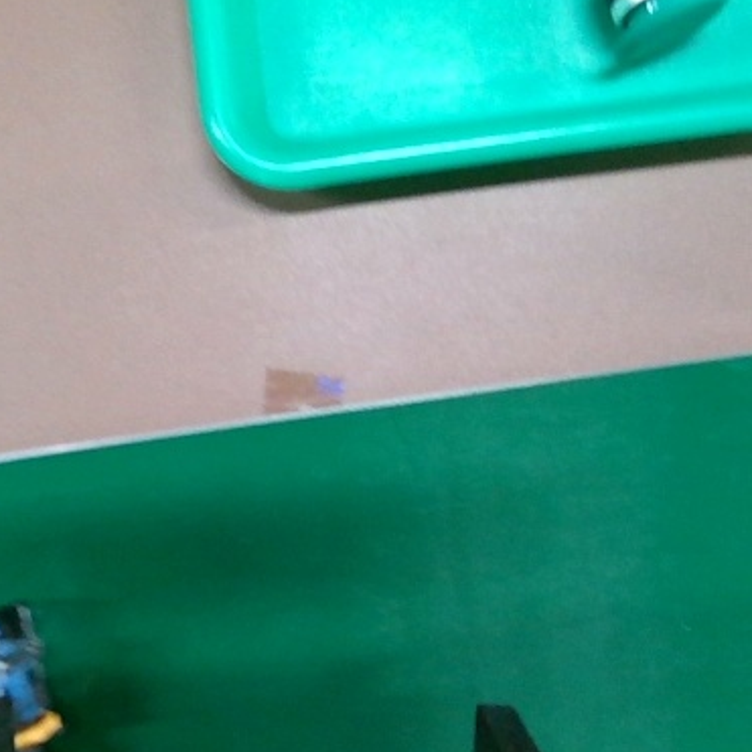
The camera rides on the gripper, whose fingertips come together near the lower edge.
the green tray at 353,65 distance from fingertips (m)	0.231
